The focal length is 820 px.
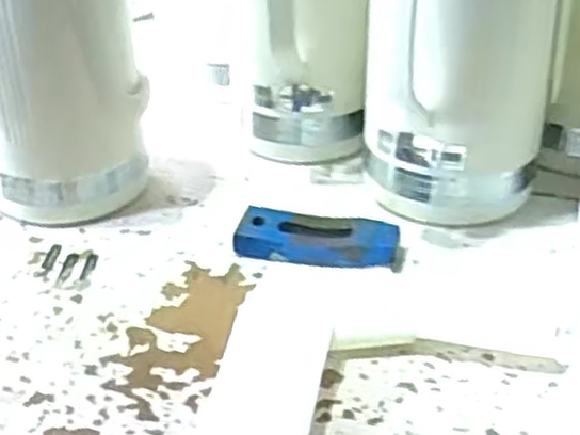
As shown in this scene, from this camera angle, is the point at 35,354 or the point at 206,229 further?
the point at 206,229

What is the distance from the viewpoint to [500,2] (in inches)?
25.20

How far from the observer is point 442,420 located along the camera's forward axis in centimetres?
54.9

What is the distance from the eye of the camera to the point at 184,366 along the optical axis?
0.589 metres

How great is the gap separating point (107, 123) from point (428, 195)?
29.3 centimetres

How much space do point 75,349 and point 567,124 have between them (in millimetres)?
507

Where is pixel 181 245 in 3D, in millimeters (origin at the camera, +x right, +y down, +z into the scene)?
(-96, 25, 723)

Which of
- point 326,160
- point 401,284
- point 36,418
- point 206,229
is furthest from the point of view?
point 326,160

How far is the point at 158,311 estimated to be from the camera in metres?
0.646

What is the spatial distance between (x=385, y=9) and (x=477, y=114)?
0.115 meters

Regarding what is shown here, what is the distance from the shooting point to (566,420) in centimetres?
54.7

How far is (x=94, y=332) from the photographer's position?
62.3 cm

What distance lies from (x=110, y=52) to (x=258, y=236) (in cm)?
19.9

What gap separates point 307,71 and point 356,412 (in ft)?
1.170

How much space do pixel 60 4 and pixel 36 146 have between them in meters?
0.135

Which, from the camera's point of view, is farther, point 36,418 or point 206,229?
point 206,229

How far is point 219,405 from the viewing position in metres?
0.548

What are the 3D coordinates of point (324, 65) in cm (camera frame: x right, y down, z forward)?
(3.3, -14.5, 78.7)

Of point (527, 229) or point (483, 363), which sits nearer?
point (483, 363)

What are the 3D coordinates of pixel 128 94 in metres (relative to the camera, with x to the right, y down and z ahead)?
(-0.143, -0.109, 0.721)

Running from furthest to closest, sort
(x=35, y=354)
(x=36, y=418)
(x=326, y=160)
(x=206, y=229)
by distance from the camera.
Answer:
(x=326, y=160) → (x=206, y=229) → (x=35, y=354) → (x=36, y=418)

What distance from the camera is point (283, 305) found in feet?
2.000

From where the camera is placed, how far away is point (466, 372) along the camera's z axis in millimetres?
587
